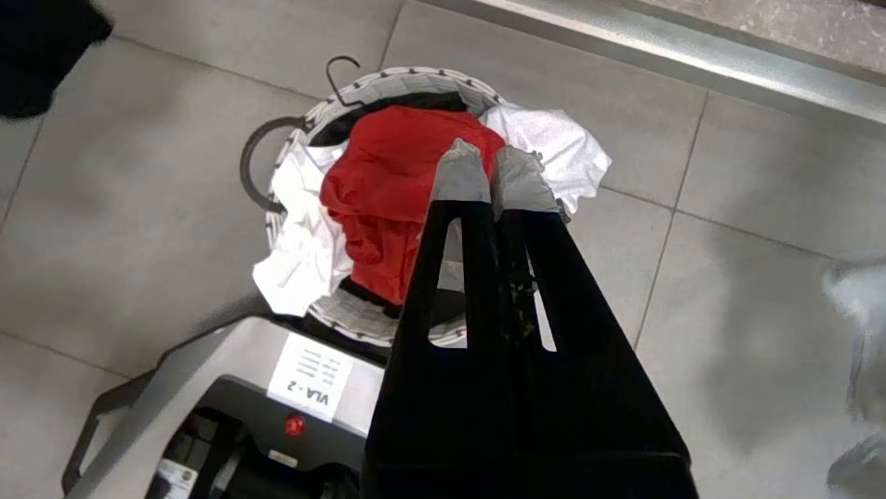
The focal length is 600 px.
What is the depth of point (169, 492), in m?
0.798
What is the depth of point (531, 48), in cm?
112.6
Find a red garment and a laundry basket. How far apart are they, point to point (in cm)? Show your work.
Red garment: pixel (377, 186), depth ≈ 69.1 cm
Laundry basket: pixel (344, 312), depth ≈ 79.9 cm
Gap across the image ≈ 17.5 cm
Depth gap = 79.9 − 69.1 = 10.8 cm
Straight-line distance = √(gap across the image² + depth gap²) = √(17.5² + 10.8²) = 20.6 cm
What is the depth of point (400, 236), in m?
0.680
